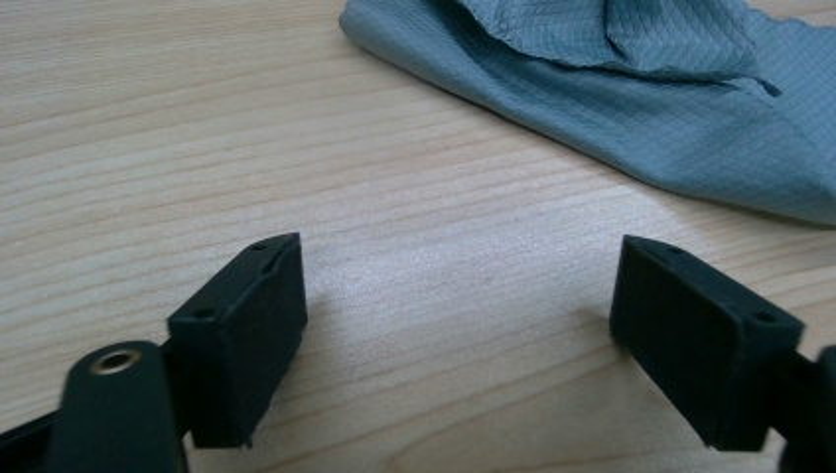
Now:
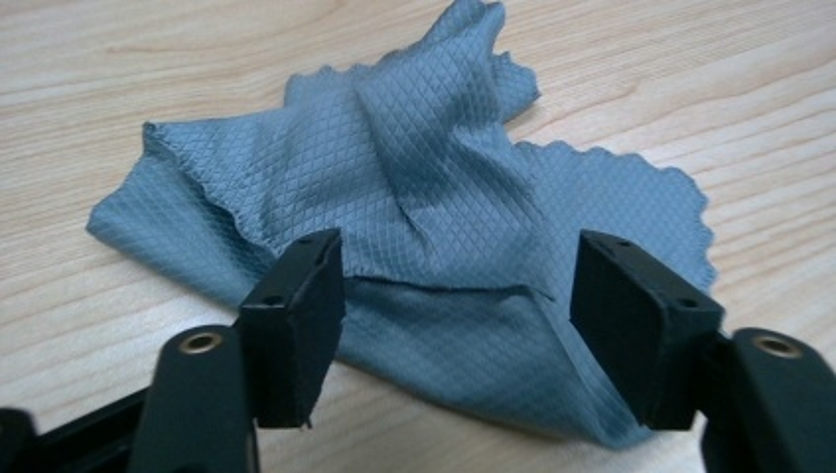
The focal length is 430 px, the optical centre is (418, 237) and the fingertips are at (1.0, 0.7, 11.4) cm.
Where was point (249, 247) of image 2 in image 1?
[486, 40]
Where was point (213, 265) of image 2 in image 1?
[446, 57]
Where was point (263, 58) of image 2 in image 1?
out of view
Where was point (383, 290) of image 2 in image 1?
[607, 83]
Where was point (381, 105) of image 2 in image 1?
out of view
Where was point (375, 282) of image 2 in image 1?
[600, 75]
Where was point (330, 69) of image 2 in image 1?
out of view
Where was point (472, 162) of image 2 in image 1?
out of view
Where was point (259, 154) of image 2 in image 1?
out of view
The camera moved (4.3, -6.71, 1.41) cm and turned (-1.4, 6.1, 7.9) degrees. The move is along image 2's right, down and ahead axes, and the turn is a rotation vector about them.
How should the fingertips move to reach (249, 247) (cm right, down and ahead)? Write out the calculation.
Same point in image 1: (486, 40)
Lens distortion: small
Corrected for the turn = (486, 40) rotated by (1.4, -6.1, -7.9) degrees = (412, 24)
Parallax in y = 24 - 247 = -223 px
Pixels from centre = 24 - 237 = -213 px
Depth = (focal length * move down - pixels from centre * move ahead) / parallax = (430 * (-6.71) - (-213) * 1.41) / (-223) = (-2885.3 - (-300.33)) / (-223) = -2584.97 / (-223) = 11.6 cm
Right of the camera = (x - centre x) * depth / focal length = (249 - 418) * 11.6 / 430 = -4.6 cm
Down from the camera = (y - centre y) * depth / focal length = (247 - 237) * 11.6 / 430 = 0.3 cm
From the fingertips = (right, down, depth) - fingertips = (-4.6, 0.3, 11.6) - (1.0, 0.7, 11.4) = (-5.6, -0.4, 0.2) cm
Would the fingertips close on that exact spot? no
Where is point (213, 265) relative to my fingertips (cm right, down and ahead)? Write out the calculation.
Same point in image 1: (446, 57)
Lens distortion: small
Corrected for the turn = (446, 57) rotated by (1.4, -6.1, -7.9) degrees = (374, 45)
Parallax in y = 45 - 265 = -220 px
Pixels from centre = 45 - 237 = -192 px
Depth = (focal length * move down - pixels from centre * move ahead) / parallax = (430 * (-6.71) - (-192) * 1.41) / (-220) = (-2885.3 - (-270.72)) / (-220) = -2614.58 / (-220) = 11.9 cm
Right of the camera = (x - centre x) * depth / focal length = (213 - 418) * 11.9 / 430 = -5.7 cm
Down from the camera = (y - centre y) * depth / focal length = (265 - 237) * 11.9 / 430 = 0.8 cm
From the fingertips = (right, down, depth) - fingertips = (-5.7, 0.8, 11.9) - (1.0, 0.7, 11.4) = (-6.7, 0.1, 0.5) cm
Would the fingertips close on that exact spot? no
